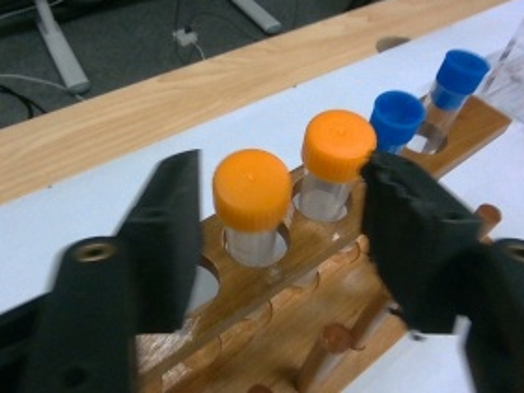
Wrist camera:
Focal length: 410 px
(1) To place the orange cap at <252, 187> at the orange-capped tube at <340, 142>, which direction across the image would it travel, left or right?
Solution: Right
(2) if the fingers only open to 0.009 m, is the orange cap at <252, 187> too wide for them?
Solution: Yes
